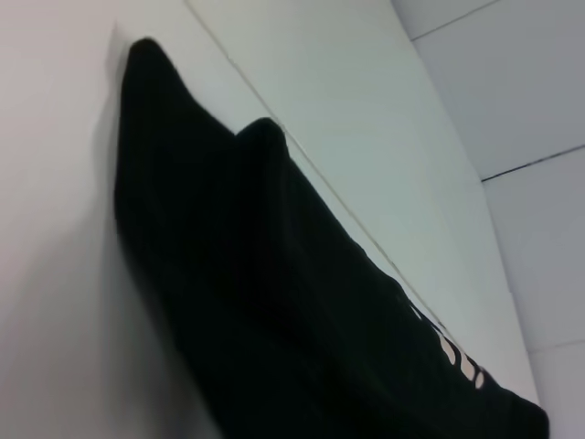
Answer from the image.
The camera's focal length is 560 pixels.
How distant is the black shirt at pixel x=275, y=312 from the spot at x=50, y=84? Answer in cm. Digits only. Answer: 12.5
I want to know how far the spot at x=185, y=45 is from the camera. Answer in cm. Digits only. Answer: 28.0
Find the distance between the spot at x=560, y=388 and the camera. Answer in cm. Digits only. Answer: 89.2
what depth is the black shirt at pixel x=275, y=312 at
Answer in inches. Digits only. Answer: 9.5
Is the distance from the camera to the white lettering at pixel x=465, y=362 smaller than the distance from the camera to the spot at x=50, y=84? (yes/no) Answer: no
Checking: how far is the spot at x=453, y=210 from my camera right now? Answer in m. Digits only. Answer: 0.788
